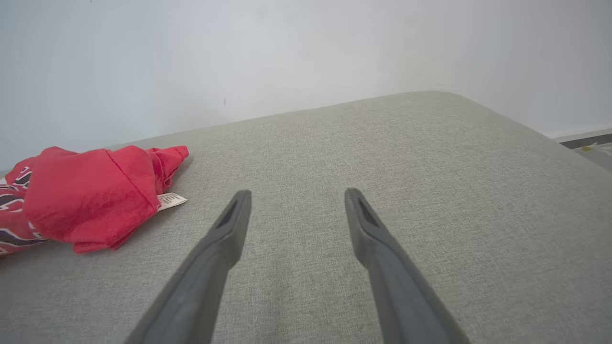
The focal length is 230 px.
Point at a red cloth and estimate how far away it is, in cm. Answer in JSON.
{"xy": [94, 189], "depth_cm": 18.4}
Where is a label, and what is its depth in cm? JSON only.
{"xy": [170, 199], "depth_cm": 23.4}
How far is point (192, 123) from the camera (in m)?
0.583
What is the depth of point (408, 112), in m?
0.355
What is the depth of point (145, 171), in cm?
20.8
